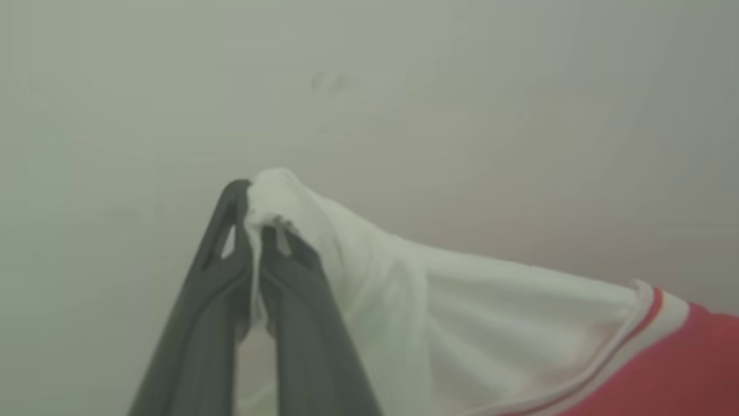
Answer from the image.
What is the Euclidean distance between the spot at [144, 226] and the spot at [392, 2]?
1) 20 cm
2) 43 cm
1
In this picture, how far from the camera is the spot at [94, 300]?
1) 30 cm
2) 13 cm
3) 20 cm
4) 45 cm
1
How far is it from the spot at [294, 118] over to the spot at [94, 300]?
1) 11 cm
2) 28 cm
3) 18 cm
3
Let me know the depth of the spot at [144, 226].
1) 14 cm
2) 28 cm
2
